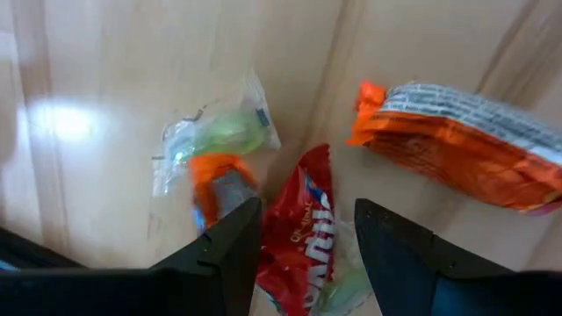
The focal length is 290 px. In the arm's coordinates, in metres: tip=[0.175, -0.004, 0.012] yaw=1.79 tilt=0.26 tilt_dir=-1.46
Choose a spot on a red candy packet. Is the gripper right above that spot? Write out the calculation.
Red candy packet: pixel (297, 238)
Where the gripper would land: (313, 200)
Error right in the image ≈ -0.005 m
Error up in the image ≈ -0.015 m
Image right, in the arm's axes = (cos(yaw), sin(yaw)) = (cos(1.79), sin(1.79)) = (-0.217, 0.976)
Image up, in the arm's axes = (-sin(yaw), cos(yaw)) = (-0.976, -0.217)
Move = error right × image right + error up × image up = -0.005 × (-0.217, 0.976) + (-0.015) × (-0.976, -0.217) = (0.016, -0.002) m
New position = tip + move = (0.175, -0.004) + (0.016, -0.002) = (0.191, -0.006) m
Distance to move = √(0.016² + (-0.002)²) = 0.016 m
Lined up (within 0.02 m)? 0.016 < 0.02, so yes
